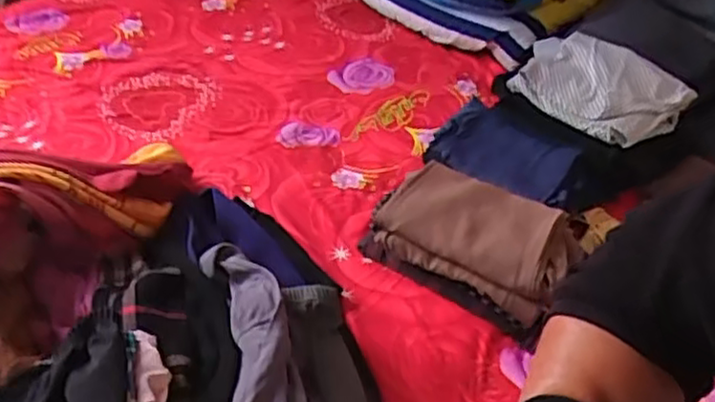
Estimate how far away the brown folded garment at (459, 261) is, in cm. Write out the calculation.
Endpoints: (375, 208), (548, 307)
Actual size ≈ 30.6 cm
Size in pixels = sqrt((548 - 375)^2 + (307 - 208)^2) = 199 px
Focal length ≈ 710 px
Depth = focal length * actual size / size in pixels = 710 * 30.6 / 199 = 109.2 cm
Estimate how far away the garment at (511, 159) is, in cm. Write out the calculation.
Endpoints: (427, 148), (566, 197)
Actual size ≈ 25.4 cm
Size in pixels = sqrt((566 - 427)^2 + (197 - 148)^2) = 147 px
Depth = focal length * actual size / size in pixels = 710 * 25.4 / 147 = 122.7 cm
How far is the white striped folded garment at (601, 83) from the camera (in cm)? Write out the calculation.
Endpoints: (533, 45), (673, 130)
Actual size ≈ 29.3 cm
Size in pixels = sqrt((673 - 533)^2 + (130 - 45)^2) = 164 px
Depth = focal length * actual size / size in pixels = 710 * 29.3 / 164 = 126.8 cm
